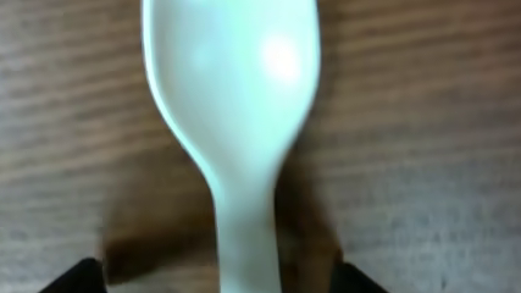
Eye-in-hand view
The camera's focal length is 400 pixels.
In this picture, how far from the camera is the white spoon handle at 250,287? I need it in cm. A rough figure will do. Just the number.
9

